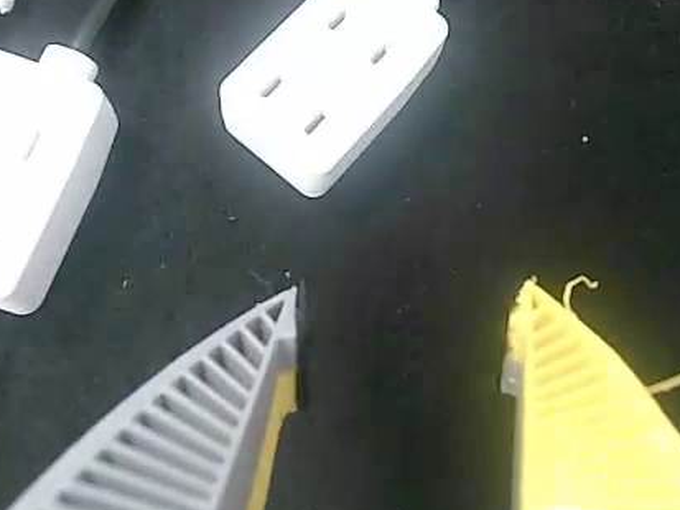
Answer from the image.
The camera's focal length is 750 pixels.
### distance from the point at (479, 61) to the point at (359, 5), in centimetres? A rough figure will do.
4

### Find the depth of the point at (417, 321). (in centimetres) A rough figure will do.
17

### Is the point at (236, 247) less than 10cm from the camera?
no

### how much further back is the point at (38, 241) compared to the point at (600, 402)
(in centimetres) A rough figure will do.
5

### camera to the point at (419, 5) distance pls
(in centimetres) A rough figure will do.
16

